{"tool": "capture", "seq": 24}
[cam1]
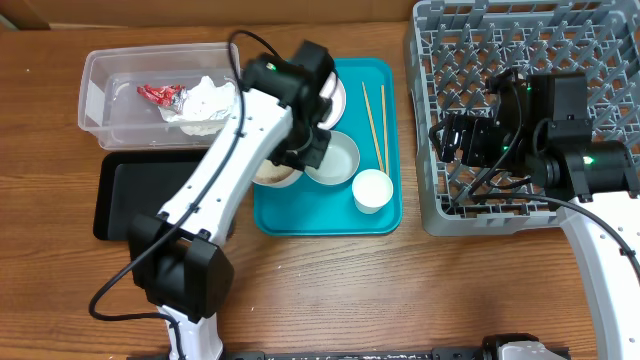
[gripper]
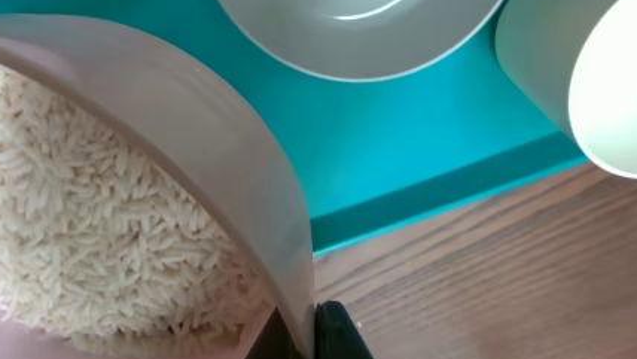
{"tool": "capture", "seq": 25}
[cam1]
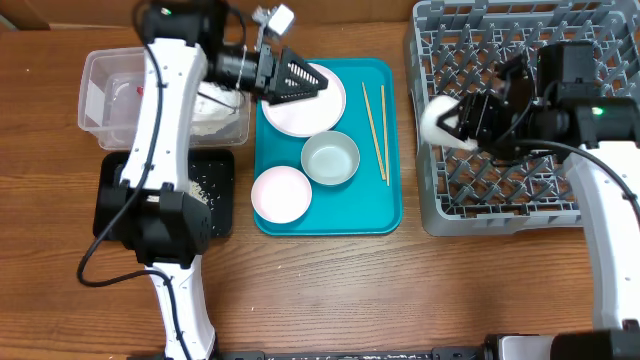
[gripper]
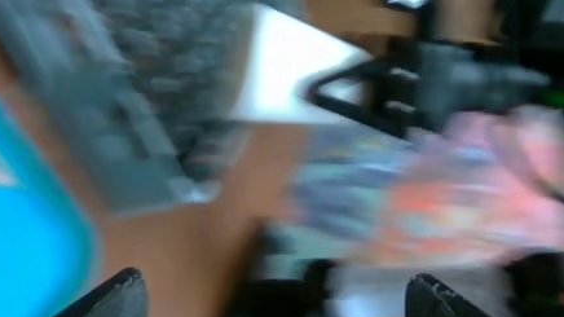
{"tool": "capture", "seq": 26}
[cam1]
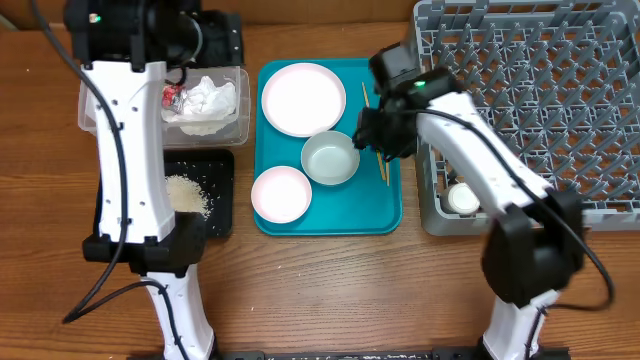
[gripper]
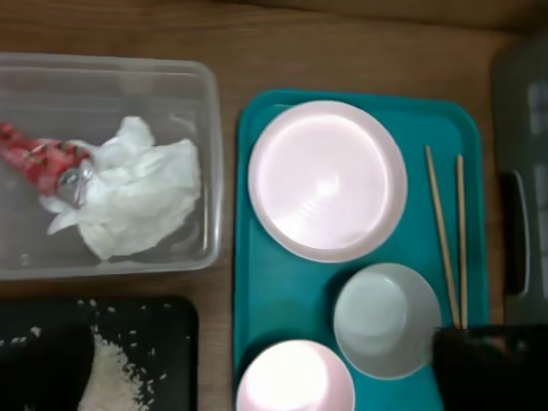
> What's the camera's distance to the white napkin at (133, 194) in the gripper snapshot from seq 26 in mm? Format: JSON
{"value_mm": 376}
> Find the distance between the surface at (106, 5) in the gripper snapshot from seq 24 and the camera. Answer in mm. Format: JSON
{"value_mm": 211}
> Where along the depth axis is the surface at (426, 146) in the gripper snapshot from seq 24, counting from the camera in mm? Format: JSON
{"value_mm": 259}
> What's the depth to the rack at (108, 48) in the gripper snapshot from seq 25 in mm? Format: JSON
{"value_mm": 324}
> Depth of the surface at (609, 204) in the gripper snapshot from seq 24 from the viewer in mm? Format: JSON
{"value_mm": 287}
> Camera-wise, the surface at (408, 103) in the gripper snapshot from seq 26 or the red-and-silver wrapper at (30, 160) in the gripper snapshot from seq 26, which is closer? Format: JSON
{"value": "red-and-silver wrapper at (30, 160) in the gripper snapshot from seq 26"}
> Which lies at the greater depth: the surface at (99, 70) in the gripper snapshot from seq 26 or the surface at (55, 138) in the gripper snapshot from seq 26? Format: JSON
{"value": "surface at (55, 138) in the gripper snapshot from seq 26"}
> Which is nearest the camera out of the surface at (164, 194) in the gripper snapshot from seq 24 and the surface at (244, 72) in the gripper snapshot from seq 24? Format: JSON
{"value": "surface at (164, 194) in the gripper snapshot from seq 24"}
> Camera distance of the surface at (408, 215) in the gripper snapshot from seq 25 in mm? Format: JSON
{"value_mm": 1008}
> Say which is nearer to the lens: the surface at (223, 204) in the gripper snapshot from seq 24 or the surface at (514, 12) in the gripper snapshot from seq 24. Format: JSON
{"value": "surface at (223, 204) in the gripper snapshot from seq 24"}
